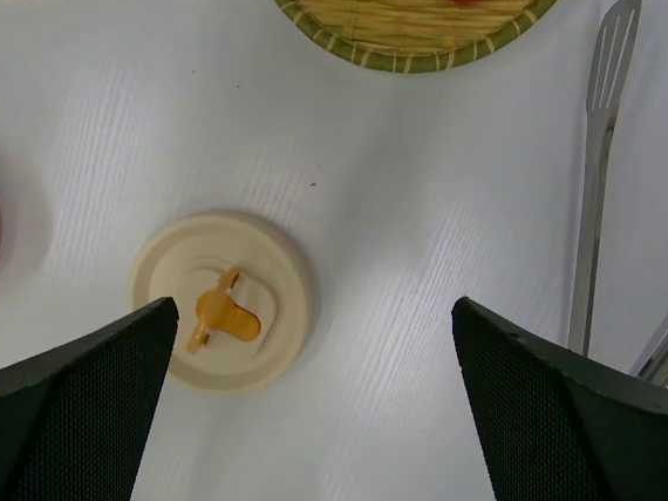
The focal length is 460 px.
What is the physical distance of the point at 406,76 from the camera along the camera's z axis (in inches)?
10.22

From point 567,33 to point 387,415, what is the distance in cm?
24.7

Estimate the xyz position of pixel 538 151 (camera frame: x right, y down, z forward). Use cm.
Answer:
(11.5, -5.6, 26.0)

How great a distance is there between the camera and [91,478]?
0.310 ft

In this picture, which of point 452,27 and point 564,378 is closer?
point 564,378

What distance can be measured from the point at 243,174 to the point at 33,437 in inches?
8.59

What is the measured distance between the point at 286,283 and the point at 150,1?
0.610 feet

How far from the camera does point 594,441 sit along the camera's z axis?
0.075 m

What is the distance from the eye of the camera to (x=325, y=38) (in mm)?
240

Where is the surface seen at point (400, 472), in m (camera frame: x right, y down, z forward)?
(0.043, 0.146, 0.304)

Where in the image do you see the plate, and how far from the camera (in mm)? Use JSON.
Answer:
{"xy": [417, 22], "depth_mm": 242}

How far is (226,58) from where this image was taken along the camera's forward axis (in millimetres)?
267

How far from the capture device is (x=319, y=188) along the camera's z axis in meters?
0.276

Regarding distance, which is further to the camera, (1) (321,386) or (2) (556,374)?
(1) (321,386)

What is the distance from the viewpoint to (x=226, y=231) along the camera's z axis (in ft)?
0.891

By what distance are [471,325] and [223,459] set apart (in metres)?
0.247

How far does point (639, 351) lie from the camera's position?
275mm

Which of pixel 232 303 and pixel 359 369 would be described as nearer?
pixel 232 303
